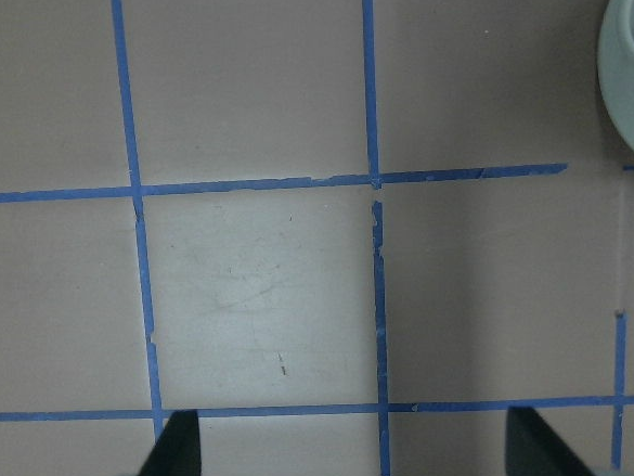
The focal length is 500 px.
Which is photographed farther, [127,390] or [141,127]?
[127,390]

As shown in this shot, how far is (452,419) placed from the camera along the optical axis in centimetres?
52.0

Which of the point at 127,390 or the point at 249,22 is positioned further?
the point at 127,390

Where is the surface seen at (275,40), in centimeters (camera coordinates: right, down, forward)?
(-3.9, -18.6, 47.4)

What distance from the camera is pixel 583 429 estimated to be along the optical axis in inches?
20.36

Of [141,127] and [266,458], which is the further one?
[266,458]

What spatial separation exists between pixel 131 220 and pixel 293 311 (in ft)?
0.610

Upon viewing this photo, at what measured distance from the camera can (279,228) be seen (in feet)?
1.632

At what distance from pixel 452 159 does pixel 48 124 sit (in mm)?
395

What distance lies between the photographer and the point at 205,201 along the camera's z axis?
0.496 m

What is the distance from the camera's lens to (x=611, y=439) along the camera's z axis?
0.518m

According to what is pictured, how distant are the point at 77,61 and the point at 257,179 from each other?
20.6 cm

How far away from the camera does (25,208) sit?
0.502 m

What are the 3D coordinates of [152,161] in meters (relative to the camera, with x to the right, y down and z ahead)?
(-0.162, -0.076, 0.492)

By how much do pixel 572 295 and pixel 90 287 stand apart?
48.4 cm

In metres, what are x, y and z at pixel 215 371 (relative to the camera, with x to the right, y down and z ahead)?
(-0.106, 0.139, 0.520)

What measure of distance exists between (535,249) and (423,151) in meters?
0.147

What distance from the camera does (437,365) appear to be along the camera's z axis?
513 mm

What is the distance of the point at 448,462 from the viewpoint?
0.526 metres

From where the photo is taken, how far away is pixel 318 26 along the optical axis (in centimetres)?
47.1
